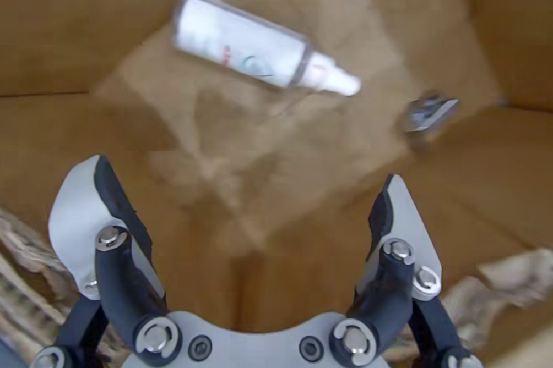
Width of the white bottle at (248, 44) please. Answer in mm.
around 39 millimetres
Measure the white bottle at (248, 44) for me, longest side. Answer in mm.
around 143 millimetres
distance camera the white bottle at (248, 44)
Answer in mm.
around 174 millimetres
